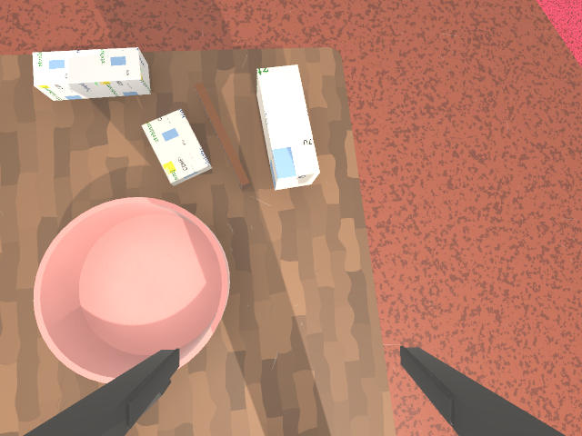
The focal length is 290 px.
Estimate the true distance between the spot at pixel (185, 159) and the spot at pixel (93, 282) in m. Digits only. 0.135
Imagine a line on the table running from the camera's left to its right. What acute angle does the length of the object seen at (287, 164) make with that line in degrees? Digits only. 79
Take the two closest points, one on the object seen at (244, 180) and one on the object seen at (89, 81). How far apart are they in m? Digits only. 0.045
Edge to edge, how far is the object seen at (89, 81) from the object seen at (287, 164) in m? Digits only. 0.104
